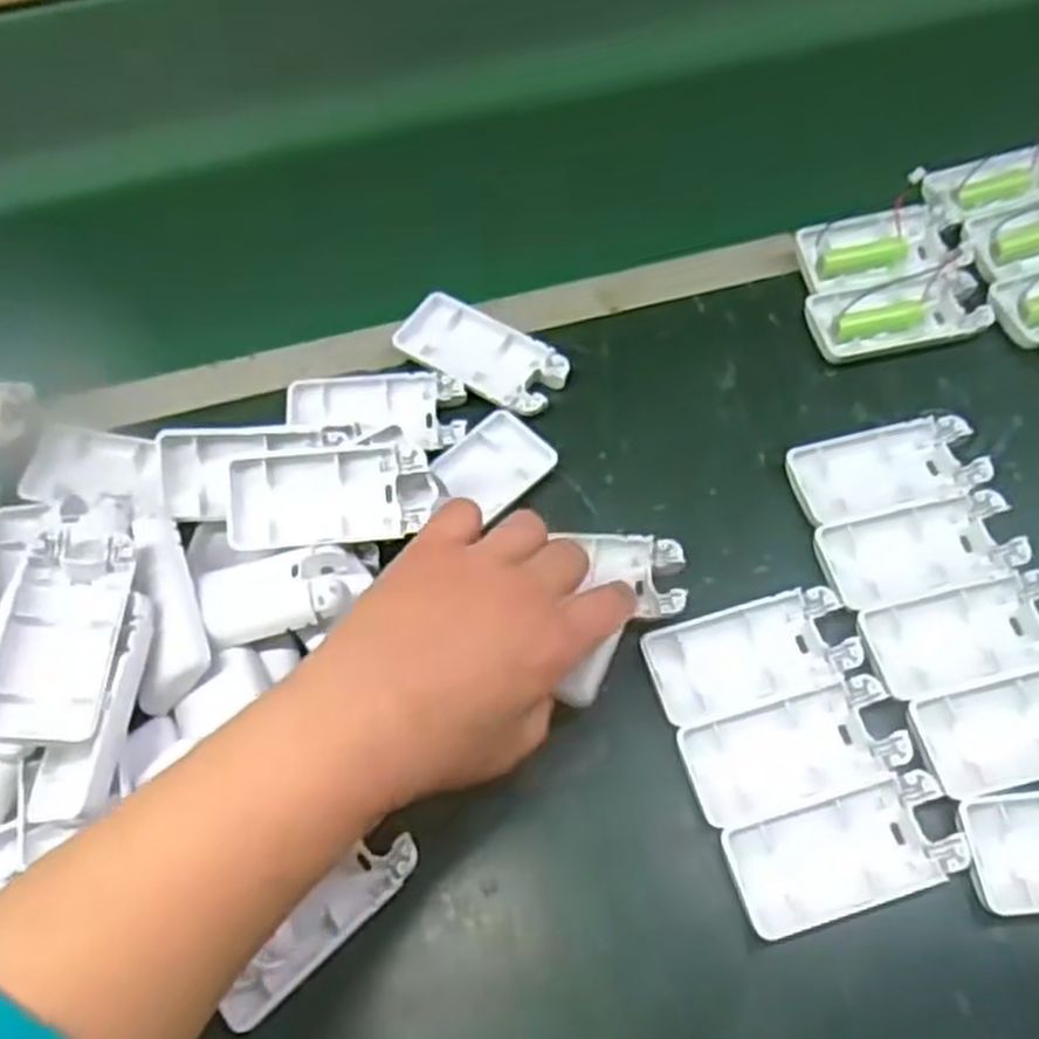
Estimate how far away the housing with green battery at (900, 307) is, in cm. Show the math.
Edges: (809, 330), (977, 281)
True size ≈ 9.8 cm
Size in the image = √((977 - 809)² + (330 - 281)²) = 175 px
Focal length ≈ 920 px
Depth = focal length · true size / size in the image = 920 · 9.8 / 175 = 51.5 cm
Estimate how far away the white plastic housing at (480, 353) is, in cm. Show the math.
Edges: (411, 314), (561, 389)
True size ≈ 9.4 cm
Size in the image = √((561 - 411)² + (389 - 314)²) = 168 px
Depth = focal length · true size / size in the image = 920 · 9.4 / 168 = 51.5 cm
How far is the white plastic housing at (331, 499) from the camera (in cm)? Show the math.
Edges: (228, 504), (437, 488)
True size ≈ 10.0 cm
Size in the image = √((437 - 228)² + (504 - 488)²) = 210 px
Depth = focal length · true size / size in the image = 920 · 10.0 / 210 = 43.8 cm
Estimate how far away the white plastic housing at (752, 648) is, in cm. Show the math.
Edges: (660, 701), (860, 642)
True size ≈ 9.7 cm
Size in the image = √((860 - 660)² + (701 - 642)²) = 209 px
Depth = focal length · true size / size in the image = 920 · 9.7 / 209 = 42.7 cm
